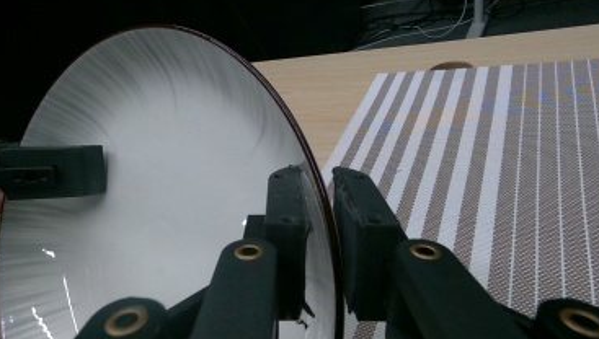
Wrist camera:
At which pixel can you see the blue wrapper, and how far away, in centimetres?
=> I'd need a view that shows the blue wrapper, and this one doesn't.
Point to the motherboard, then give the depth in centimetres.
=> I don't see the motherboard anywhere in the frame.
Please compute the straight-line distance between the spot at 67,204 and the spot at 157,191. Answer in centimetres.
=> 5.8 centimeters
